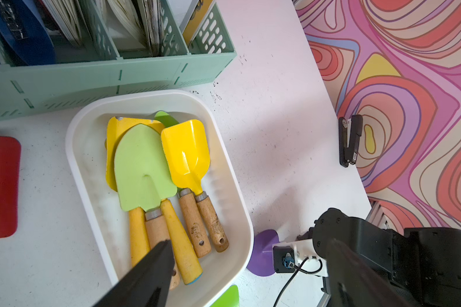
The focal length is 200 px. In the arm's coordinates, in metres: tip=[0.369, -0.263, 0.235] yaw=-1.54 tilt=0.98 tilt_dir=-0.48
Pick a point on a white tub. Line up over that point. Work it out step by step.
White tub: at (190, 299)
Where the gripper would land: (158, 230)
Offset right in the picture ~ 0.044 m
Offset up in the picture ~ -0.072 m
Picture right, in the arm's axes = (cos(yaw), sin(yaw)) = (cos(-1.54), sin(-1.54)) = (0.031, -1.000)
Picture up, in the arm's axes = (-sin(yaw), cos(yaw)) = (1.000, 0.031)
Move = offset right * picture right + offset up * picture up = 0.044 * (0.031, -1.000) + (-0.072) * (1.000, 0.031) = (-0.071, -0.046) m
Goal = tip + move = (0.369, -0.263) + (-0.071, -0.046) = (0.298, -0.309) m
Length of the move = sqrt((-0.071)**2 + (-0.046)**2) = 0.085 m
Lined up before moving (within 0.02 m)? 0.085 >= 0.02, so no
